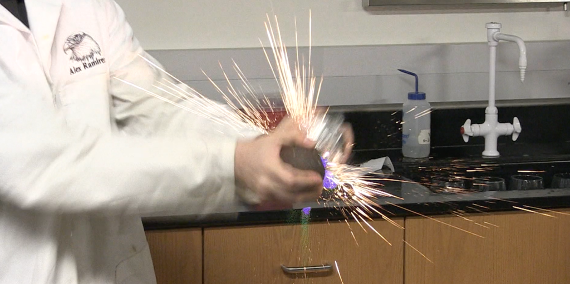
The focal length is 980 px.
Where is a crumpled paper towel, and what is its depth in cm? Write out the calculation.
Pixel: (378, 164)
Endpoints: (359, 165), (393, 164)
Apparent size = sqrt((393 - 359)^2 + (165 - 164)^2) = 34 px
Real size: about 7.5 cm
Depth = focal length * real size / apparent size = 980 * 7.5 / 34 = 216.2 cm
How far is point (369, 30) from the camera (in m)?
2.401
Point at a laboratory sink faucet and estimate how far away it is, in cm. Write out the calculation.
Pixel: (491, 109)
Endpoints: (487, 156), (500, 25)
Apparent size = sqrt((500 - 487)^2 + (156 - 25)^2) = 132 px
Real size: about 31.3 cm
Depth = focal length * real size / apparent size = 980 * 31.3 / 132 = 232.4 cm
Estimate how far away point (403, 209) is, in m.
1.928
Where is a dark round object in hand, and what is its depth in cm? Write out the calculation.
Pixel: (303, 159)
Endpoints: (281, 150), (324, 167)
Apparent size = sqrt((324 - 281)^2 + (167 - 150)^2) = 46 px
Real size: about 6.3 cm
Depth = focal length * real size / apparent size = 980 * 6.3 / 46 = 134.2 cm
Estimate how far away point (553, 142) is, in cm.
249.0
